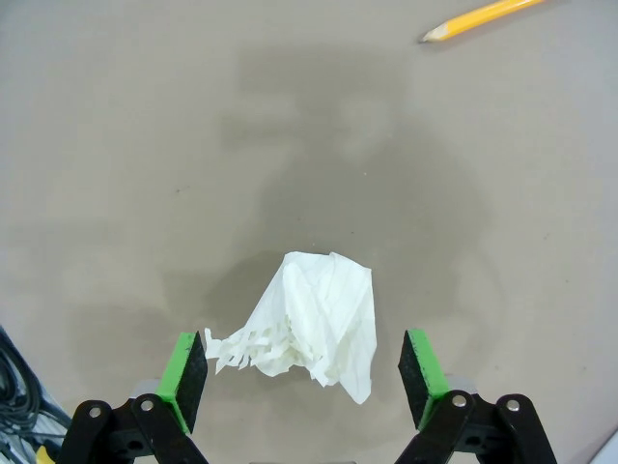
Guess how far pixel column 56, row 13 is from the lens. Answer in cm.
13.2 cm.
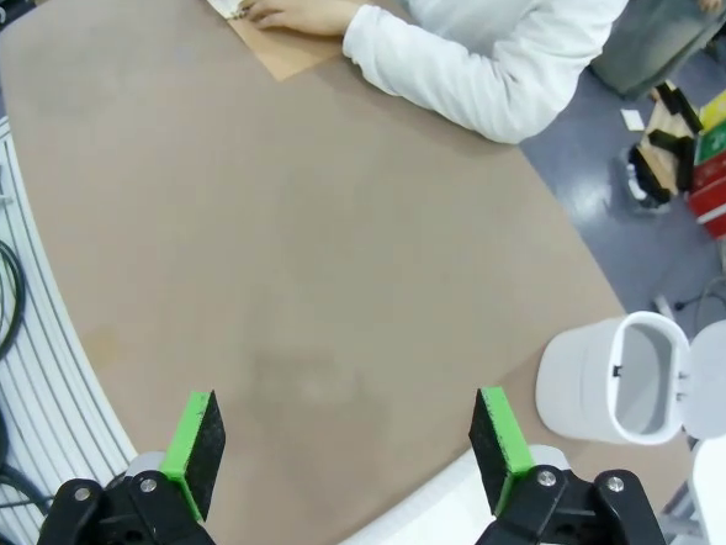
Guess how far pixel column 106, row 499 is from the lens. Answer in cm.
8.2 cm.
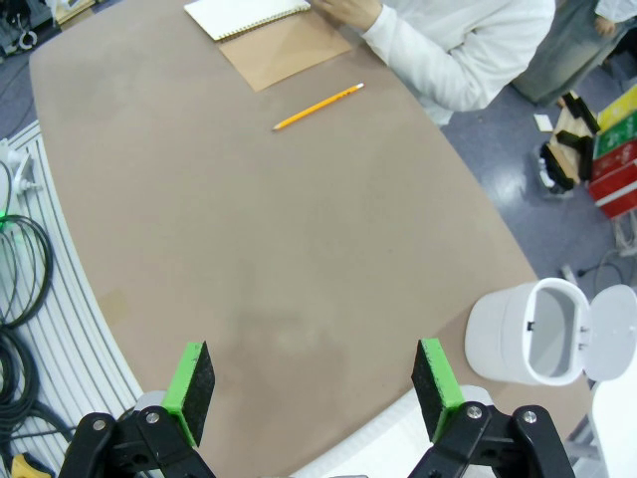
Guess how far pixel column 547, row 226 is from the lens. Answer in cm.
161.2 cm.
